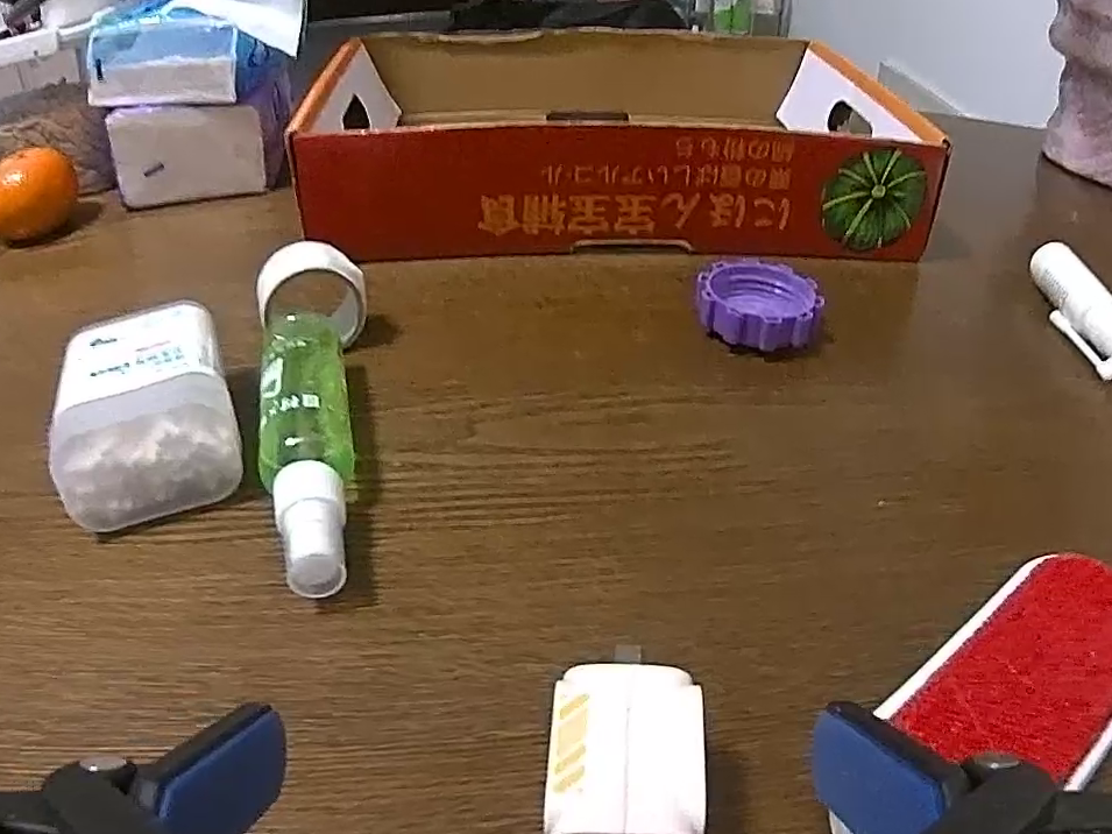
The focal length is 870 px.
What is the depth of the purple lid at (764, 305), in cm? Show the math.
Physical size: about 5.4 cm
Endpoints: (695, 295), (819, 314)
Size in the image = sqrt((819 - 695)^2 + (314 - 295)^2) = 125 px
Distance from the camera = focal length * physical size / size in the image = 870 * 5.4 / 125 = 37.6 cm
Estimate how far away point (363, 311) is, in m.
0.356
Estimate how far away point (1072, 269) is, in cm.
39.6
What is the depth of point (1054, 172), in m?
0.596
